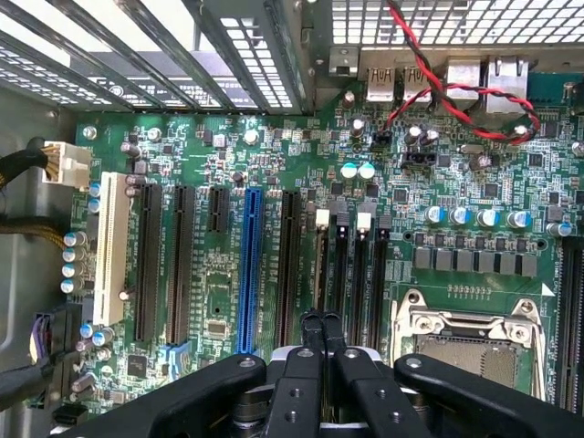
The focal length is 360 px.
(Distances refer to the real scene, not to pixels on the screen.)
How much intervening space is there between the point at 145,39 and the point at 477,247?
6.98 inches

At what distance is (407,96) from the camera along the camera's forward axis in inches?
6.92

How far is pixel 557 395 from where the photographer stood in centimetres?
17.8

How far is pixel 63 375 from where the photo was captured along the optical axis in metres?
0.202

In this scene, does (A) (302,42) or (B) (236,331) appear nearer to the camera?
(A) (302,42)

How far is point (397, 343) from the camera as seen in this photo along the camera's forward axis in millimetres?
189

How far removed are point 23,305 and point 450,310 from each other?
230 mm

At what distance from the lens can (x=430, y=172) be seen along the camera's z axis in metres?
0.190

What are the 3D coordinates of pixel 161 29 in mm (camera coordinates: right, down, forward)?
(-43, -64, 117)

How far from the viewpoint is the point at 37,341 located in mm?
180

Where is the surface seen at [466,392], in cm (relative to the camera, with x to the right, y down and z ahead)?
(4.3, 4.2, 8.7)

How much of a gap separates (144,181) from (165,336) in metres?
0.091

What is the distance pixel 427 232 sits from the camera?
0.189m

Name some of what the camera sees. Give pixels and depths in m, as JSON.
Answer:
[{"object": "square processor socket", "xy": [474, 328], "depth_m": 0.185}, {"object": "green board", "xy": [219, 300], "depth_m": 0.205}]

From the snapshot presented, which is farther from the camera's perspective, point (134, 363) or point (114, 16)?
point (134, 363)

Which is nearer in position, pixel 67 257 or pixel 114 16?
pixel 114 16

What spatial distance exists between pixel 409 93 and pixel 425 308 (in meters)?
0.110

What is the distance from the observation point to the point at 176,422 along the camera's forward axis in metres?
0.081
